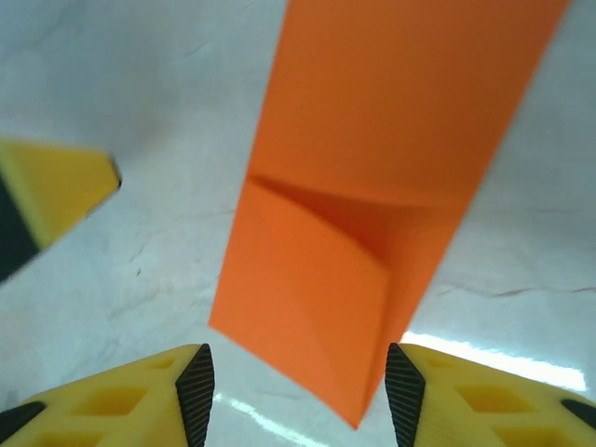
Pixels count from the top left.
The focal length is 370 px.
Depth to pixel (434, 22), please. No need to be exact.
=> 126 millimetres
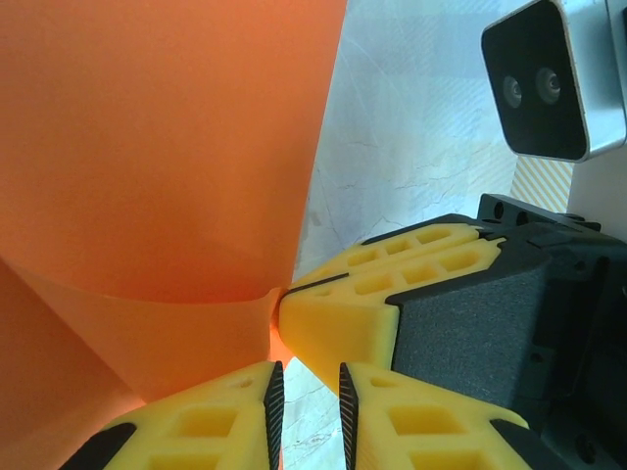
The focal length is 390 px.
Depth to pixel (183, 132), please. No need to be exact.
=> 84 millimetres
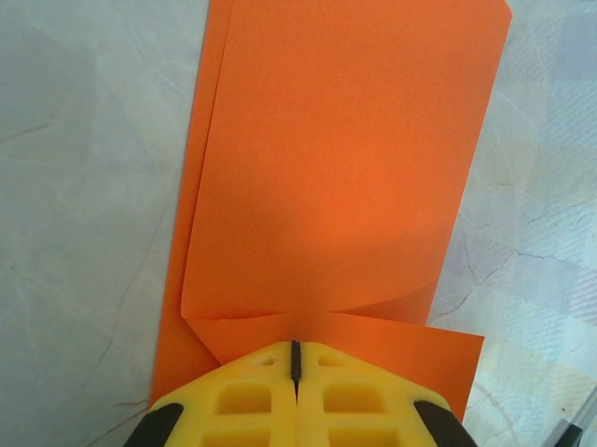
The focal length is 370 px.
Depth to pixel (424, 64), please. No need to be exact.
=> 101 millimetres
